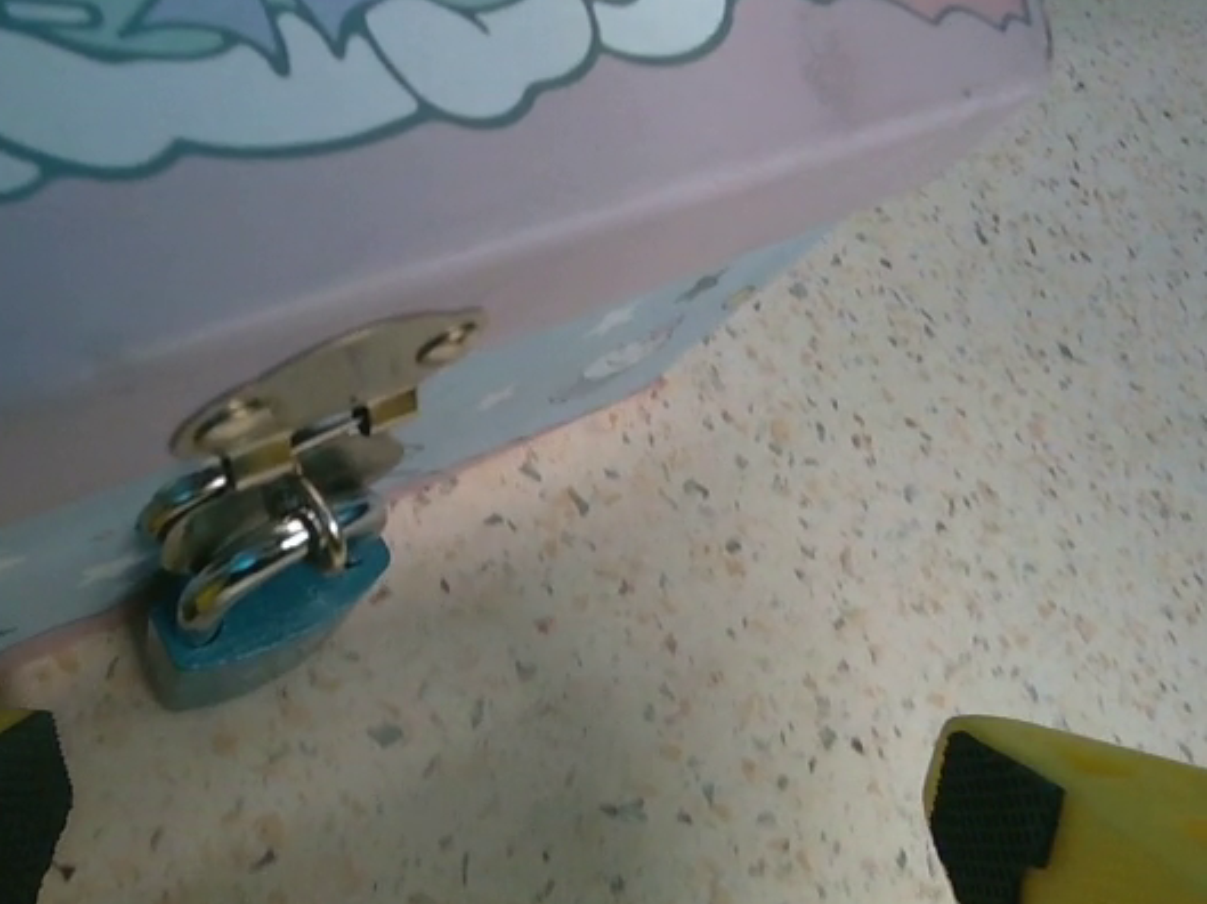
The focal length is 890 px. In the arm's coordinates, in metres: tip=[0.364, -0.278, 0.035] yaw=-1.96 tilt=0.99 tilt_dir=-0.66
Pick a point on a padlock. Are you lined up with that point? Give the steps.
Padlock: pixel (268, 622)
Spot straight below the gripper: (424, 780)
Error right in the image ≈ -0.025 m
Error up in the image ≈ 0.013 m
Image right, in the arm's axes = (cos(yaw), sin(yaw)) = (cos(-1.96), sin(-1.96)) = (-0.379, -0.925)
Image up, in the arm's axes = (-sin(yaw), cos(yaw)) = (0.925, -0.379)
Move = error right × image right + error up × image up = -0.025 × (-0.379, -0.925) + 0.013 × (0.925, -0.379) = (0.021, 0.018) m
New position = tip + move = (0.364, -0.278) + (0.021, 0.018) = (0.385, -0.260) m
Length of the move = √(0.021² + 0.018²) = 0.028 m
Lined up (within 0.02 m)? 0.028 ≥ 0.02, so no
